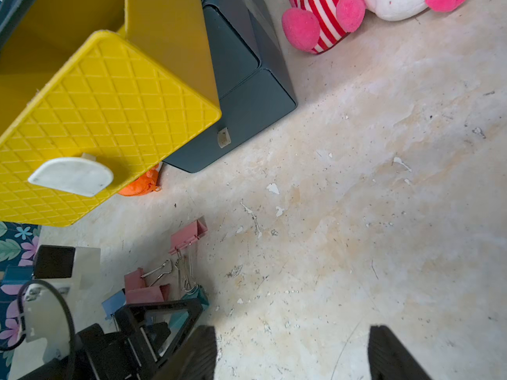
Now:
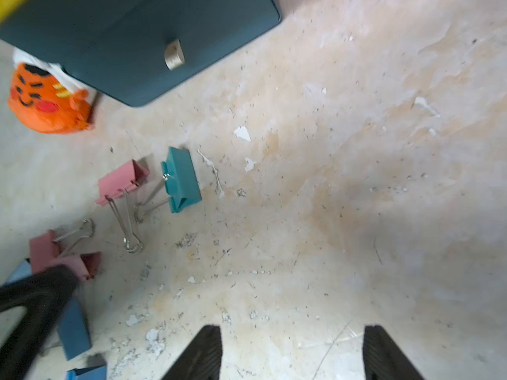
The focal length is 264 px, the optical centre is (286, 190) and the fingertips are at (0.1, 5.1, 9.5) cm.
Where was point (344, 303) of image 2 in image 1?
[353, 310]
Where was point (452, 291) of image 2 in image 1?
[428, 296]
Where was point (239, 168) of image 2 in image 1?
[272, 214]
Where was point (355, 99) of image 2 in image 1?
[352, 160]
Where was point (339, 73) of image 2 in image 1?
[340, 142]
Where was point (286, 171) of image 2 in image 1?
[306, 215]
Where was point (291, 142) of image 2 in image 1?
[308, 193]
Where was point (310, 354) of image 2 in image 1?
[331, 351]
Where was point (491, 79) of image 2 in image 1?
[444, 143]
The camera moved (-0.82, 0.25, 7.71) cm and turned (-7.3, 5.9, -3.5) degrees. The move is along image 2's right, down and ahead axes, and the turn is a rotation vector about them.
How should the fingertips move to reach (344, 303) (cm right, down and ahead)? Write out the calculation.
Match in image 1: (353, 310)
Lens distortion: small, but non-square pixels can throw off triangulation
Depth by eye ≈ 16.9 cm
Right of the camera ≈ 3.7 cm
Down from the camera ≈ 6.8 cm
Offset = (right, down, depth) − fingertips = (3.7, 6.8, 16.9) − (0.1, 5.1, 9.5) = (3.6, 1.7, 7.4) cm
Between the fingers? no
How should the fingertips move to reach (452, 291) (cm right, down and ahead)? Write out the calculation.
Match in image 1: (428, 296)
Lens distortion: small
Without the rotation = (428, 296) rotated by (7.3, -5.9, 3.5) degrees = (385, 262)
Disparity in x = 385 − 452 = -67 px
Pixels from centre = 385 − 286 = 99 px
Depth = (focal length × move right − pixels from centre × move ahead) ÷ disparity = (264 × (-0.82) − 99 × 7.71) ÷ (-67) = (-216.48 − 763.29) ÷ (-67) = -979.77 ÷ (-67) = 14.6 cm
Right of the camera ≈ 9.2 cm
Down from the camera ≈ 5.3 cm
Offset = (right, down, depth) − fingertips = (9.2, 5.3, 14.6) − (0.1, 5.1, 9.5) = (9.1, 0.2, 5.1) cm
Between the fingers? no
